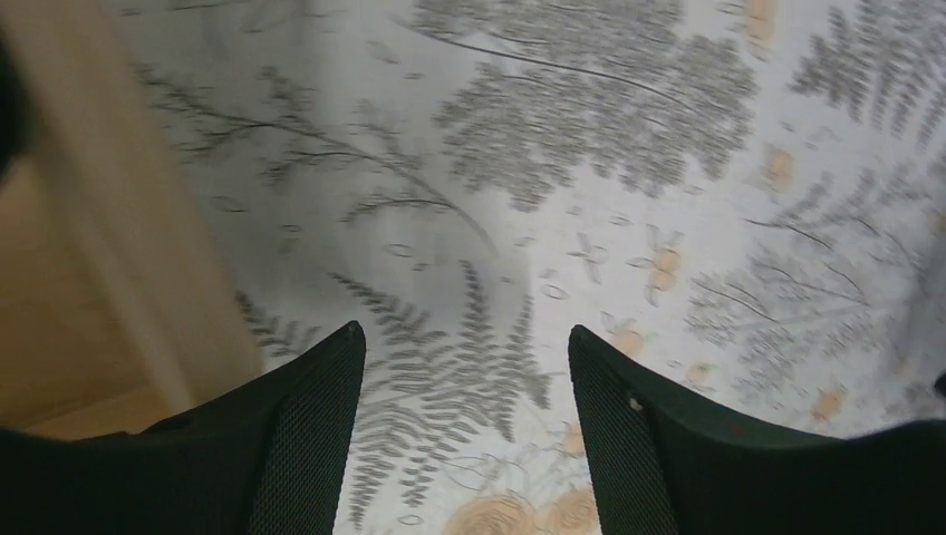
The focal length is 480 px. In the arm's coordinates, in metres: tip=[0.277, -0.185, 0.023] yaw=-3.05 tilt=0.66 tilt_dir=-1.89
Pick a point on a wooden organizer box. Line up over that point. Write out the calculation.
Wooden organizer box: pixel (126, 340)
Spot straight below the gripper: (451, 311)
Offset right in the image ~ -0.098 m
Offset up in the image ~ 0.001 m
Image right, in the arm's axes = (cos(yaw), sin(yaw)) = (cos(-3.05), sin(-3.05)) = (-0.996, -0.091)
Image up, in the arm's axes = (-sin(yaw), cos(yaw)) = (0.091, -0.996)
Move = offset right * image right + offset up * image up = -0.098 * (-0.996, -0.091) + 0.001 * (0.091, -0.996) = (0.098, 0.008) m
New position = tip + move = (0.277, -0.185) + (0.098, 0.008) = (0.375, -0.177) m
Length of the move = sqrt(0.098**2 + 0.008**2) = 0.098 m
Lined up to begin with (within 0.02 m)? 0.098 >= 0.02, so no
